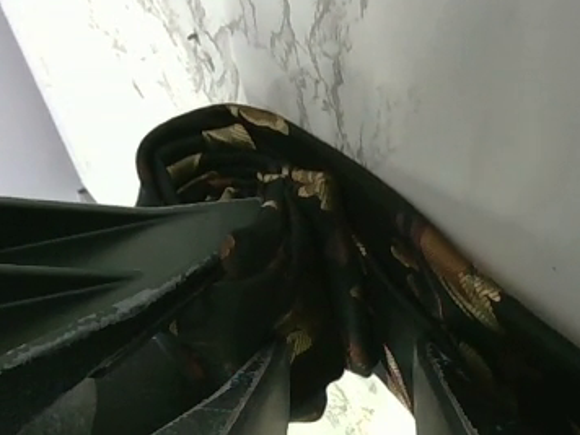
1. Less than 20 cm between the lens and the surface at (380, 2)? (yes/no)
Yes.
2. Less than 50 cm between the lens and the surface at (12, 121)? (yes/no)
No.
3. Less than 20 cm between the lens and the surface at (289, 149)? (yes/no)
Yes.
4. Less than 20 cm between the lens and the surface at (541, 346)? (yes/no)
Yes.
5. Less than 8 cm between the lens and the surface at (308, 269)? (yes/no)
No.
6. Less than 4 cm between the lens and the surface at (466, 426)? (yes/no)
No.
7. Can you measure the surface at (380, 2) to the surface at (15, 370)? Tell me briefly.
Approximately 9.1 cm.
8. I'd like the distance from the camera to the surface at (15, 370). Tell me briefly.
The depth is 11.6 cm.
